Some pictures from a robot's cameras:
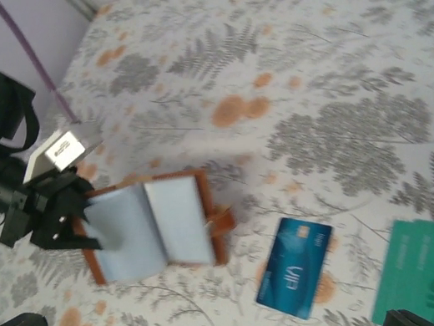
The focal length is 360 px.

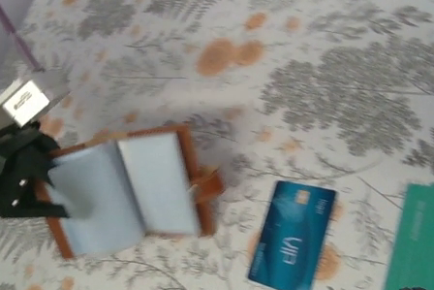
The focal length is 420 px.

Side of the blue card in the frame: right.
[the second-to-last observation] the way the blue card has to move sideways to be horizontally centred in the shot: left.
